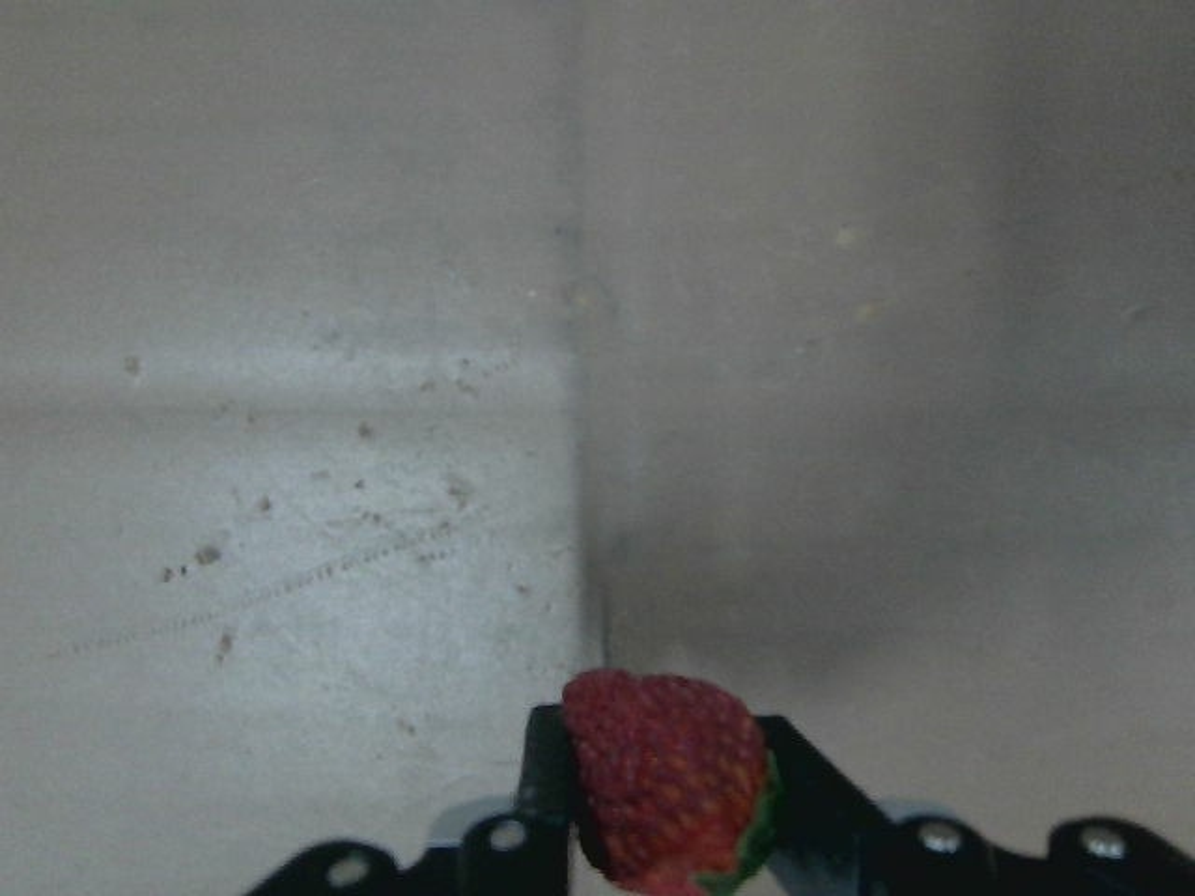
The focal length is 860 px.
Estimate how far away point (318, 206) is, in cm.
16.1
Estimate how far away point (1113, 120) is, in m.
0.155
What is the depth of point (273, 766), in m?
0.176
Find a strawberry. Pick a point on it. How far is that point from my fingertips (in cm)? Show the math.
Where the fingertips would meet: pixel (667, 766), depth: about 16.0 cm
Strawberry: pixel (674, 760), depth: about 12.3 cm
Forward = object depth - fingertip depth = 12.3 - 16.0 = -3.7 cm
Right of the fingertips: about -0.1 cm
Down from the fingertips: about -1.5 cm
Straight-line distance = sqrt(forward^2 + right^2 + down^2) = sqrt((-3.7)^2 + (-0.1)^2 + (-1.5)^2) = 4.0 cm
